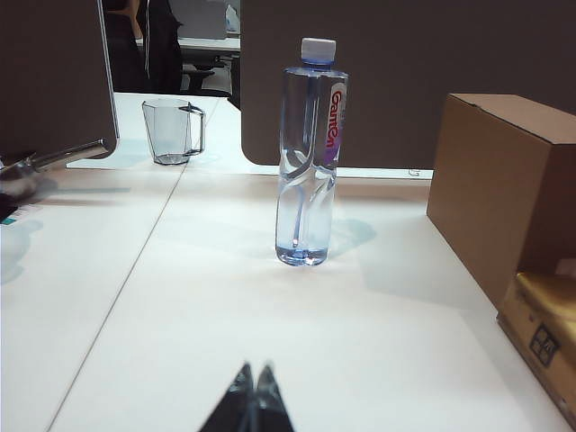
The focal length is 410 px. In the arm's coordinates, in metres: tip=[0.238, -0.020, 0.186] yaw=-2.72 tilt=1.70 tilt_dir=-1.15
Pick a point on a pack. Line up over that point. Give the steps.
Pack: at (544, 316)
Going straight down, the gripper lands: below the image
Offset right in the image ≈ 0.206 m
Offset up in the image ≈ 0.200 m
Image right, in the arm's axes = (cos(yaw), sin(yaw)) = (cos(-2.72), sin(-2.72)) = (-0.912, -0.409)
Image up, in the arm's axes = (-sin(yaw), cos(yaw)) = (0.409, -0.912)
Move = offset right × image right + offset up × image up = 0.206 × (-0.912, -0.409) + 0.200 × (0.409, -0.912) = (-0.106, -0.267) m
New position = tip + move = (0.238, -0.020) + (-0.106, -0.267) = (0.132, -0.287) m
Distance to move = √((-0.106)² + (-0.267)²) = 0.287 m
Already lined up (within 0.02 m)? 0.287 ≥ 0.02, so no
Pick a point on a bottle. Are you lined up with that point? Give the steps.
Bottle: at (309, 153)
Going straight down, the gripper lands: below the image
Offset right in the image ≈ 0.020 m
Offset up in the image ≈ 0.326 m
Image right, in the arm's axes = (cos(yaw), sin(yaw)) = (cos(-2.72), sin(-2.72)) = (-0.912, -0.409)
Image up, in the arm's axes = (-sin(yaw), cos(yaw)) = (0.409, -0.912)
Move = offset right × image right + offset up × image up = 0.020 × (-0.912, -0.409) + 0.326 × (0.409, -0.912) = (0.115, -0.305) m
New position = tip + move = (0.238, -0.020) + (0.115, -0.305) = (0.353, -0.325) m
Distance to move = √(0.115² + (-0.305)²) = 0.326 m
Lined up (within 0.02 m)? 0.326 ≥ 0.02, so no
